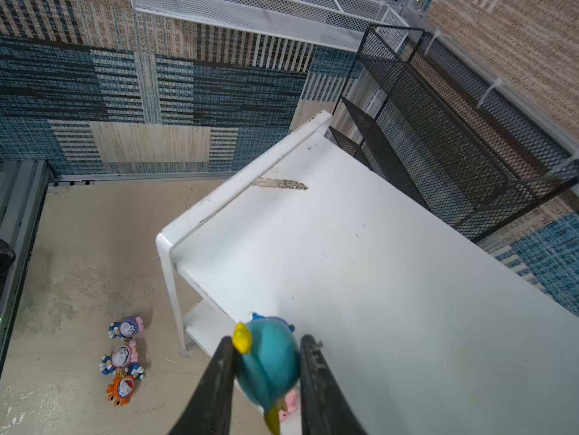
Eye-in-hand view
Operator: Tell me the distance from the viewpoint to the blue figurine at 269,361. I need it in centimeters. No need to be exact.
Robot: The camera is 8 centimeters from the blue figurine at 269,361.
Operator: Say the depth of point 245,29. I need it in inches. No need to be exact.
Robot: Estimated at 14 inches.
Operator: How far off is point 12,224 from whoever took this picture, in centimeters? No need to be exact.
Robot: Maybe 42 centimeters.
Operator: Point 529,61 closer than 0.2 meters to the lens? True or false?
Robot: false
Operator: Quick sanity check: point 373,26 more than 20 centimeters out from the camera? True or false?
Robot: true
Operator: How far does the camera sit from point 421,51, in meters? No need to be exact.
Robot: That's 0.47 meters.
